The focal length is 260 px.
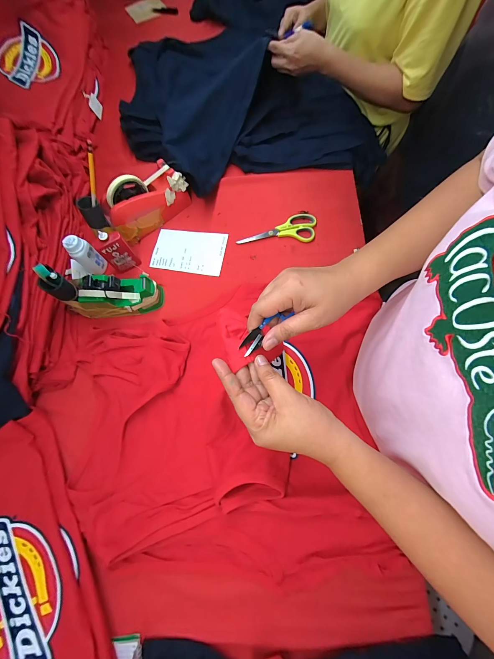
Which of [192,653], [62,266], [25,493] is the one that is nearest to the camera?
[192,653]

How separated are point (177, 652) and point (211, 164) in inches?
37.01

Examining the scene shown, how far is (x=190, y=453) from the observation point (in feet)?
1.58

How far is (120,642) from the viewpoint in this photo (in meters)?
0.41

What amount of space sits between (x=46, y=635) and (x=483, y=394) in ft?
2.16

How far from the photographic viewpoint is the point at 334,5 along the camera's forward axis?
0.63 metres

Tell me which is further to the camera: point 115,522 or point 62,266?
point 62,266

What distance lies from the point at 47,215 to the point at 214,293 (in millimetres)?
380

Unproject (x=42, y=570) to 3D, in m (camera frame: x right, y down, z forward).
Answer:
(-0.326, 0.384, 0.415)

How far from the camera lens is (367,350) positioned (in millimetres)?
402

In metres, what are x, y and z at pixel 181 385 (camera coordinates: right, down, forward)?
(-0.129, 0.110, 0.513)

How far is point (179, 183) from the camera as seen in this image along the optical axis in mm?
588

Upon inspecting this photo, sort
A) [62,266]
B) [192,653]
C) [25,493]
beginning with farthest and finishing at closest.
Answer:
[62,266]
[25,493]
[192,653]

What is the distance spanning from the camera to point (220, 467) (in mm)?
428

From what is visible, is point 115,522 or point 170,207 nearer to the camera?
point 115,522

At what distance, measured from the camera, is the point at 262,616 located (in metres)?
0.40

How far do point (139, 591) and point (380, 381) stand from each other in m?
0.50

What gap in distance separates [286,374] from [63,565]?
0.48m

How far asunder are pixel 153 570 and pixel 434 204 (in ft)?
2.23

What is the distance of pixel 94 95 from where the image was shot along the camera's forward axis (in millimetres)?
739

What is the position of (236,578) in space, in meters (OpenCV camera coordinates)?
(-0.017, 0.401, 0.420)

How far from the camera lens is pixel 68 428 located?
1.678 feet
